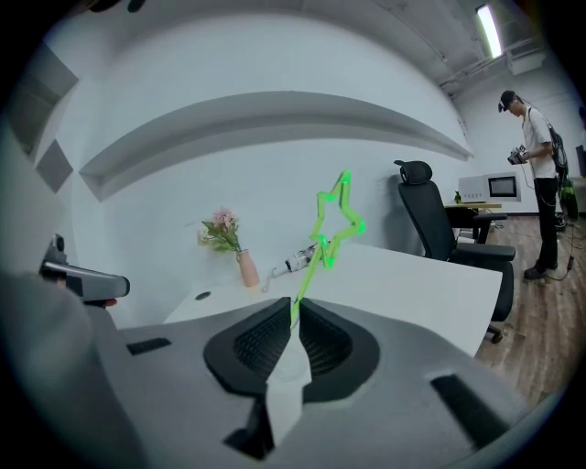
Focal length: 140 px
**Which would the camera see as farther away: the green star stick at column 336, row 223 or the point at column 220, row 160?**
green star stick at column 336, row 223

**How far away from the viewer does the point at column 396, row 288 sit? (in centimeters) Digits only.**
26.2

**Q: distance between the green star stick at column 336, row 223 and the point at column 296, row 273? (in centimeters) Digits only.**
34.1

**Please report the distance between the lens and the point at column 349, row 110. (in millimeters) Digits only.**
615

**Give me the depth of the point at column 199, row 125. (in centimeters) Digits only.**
47.1

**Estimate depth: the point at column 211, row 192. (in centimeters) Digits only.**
53.0

